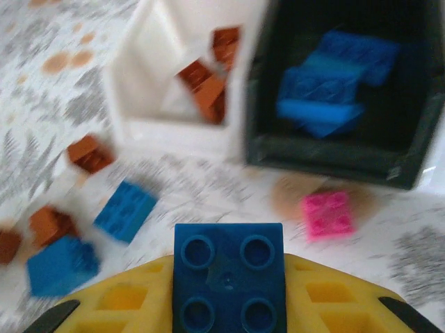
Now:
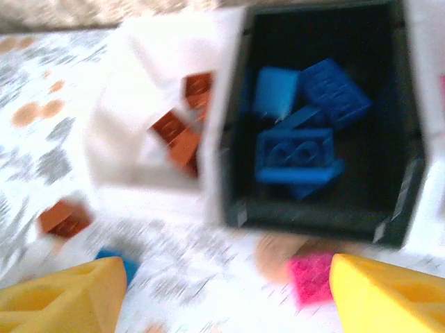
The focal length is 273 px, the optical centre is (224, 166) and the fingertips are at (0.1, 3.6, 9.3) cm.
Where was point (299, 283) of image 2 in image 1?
[312, 217]
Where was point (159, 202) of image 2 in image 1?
[182, 139]
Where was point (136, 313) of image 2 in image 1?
[153, 241]
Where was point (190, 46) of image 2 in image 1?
[220, 2]
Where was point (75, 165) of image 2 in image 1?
[108, 95]
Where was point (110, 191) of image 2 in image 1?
[137, 124]
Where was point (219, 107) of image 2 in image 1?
[249, 43]
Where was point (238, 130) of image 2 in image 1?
[266, 64]
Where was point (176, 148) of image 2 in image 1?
[201, 92]
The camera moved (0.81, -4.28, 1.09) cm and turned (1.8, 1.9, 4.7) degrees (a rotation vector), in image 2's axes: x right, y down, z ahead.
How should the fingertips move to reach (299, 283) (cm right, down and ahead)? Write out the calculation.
In image 1: (312, 217)
Lens distortion: small
Corrected for the turn = (312, 217) rotated by (-1.8, -1.9, -4.7) degrees = (307, 218)
Parallax in y = 218 - 283 = -65 px
Pixels from centre = 218 - 166 = 52 px
Depth = (focal length · move down - pixels from centre · move ahead) / parallax = (273 · (-4.28) - 52 · 1.09) / (-65) = (-1168.44 - 56.68) / (-65) = -1225.12 / (-65) = 18.8 cm
Right of the camera = (x - centre x) · depth / focal length = (299 - 224) · 18.8 / 273 = 5.2 cm
Down from the camera = (y - centre y) · depth / focal length = (283 - 166) · 18.8 / 273 = 8.1 cm
From the fingertips = (right, down, depth) - fingertips = (5.2, 8.1, 18.8) - (0.1, 3.6, 9.3) = (5.1, 4.5, 9.5) cm
Would closing now pinch that exact spot? no
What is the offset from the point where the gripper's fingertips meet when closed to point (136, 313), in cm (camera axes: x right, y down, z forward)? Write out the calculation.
In image 1: (153, 241)
Lens distortion: small
Corrected for the turn = (153, 241) rotated by (-1.8, -1.9, -4.7) degrees = (149, 257)
Parallax in y = 257 - 313 = -56 px
Pixels from centre = 257 - 166 = 91 px
Depth = (focal length · move down - pixels from centre · move ahead) / parallax = (273 · (-4.28) - 91 · 1.09) / (-56) = (-1168.44 - 99.19) / (-56) = -1267.63 / (-56) = 22.6 cm
Right of the camera ≈ -7.4 cm
Down from the camera ≈ 12.4 cm
From the fingertips = (right, down, depth) - fingertips = (-7.4, 12.4, 22.6) - (0.1, 3.6, 9.3) = (-7.5, 8.8, 13.3) cm
Would closing now pinch that exact spot? no
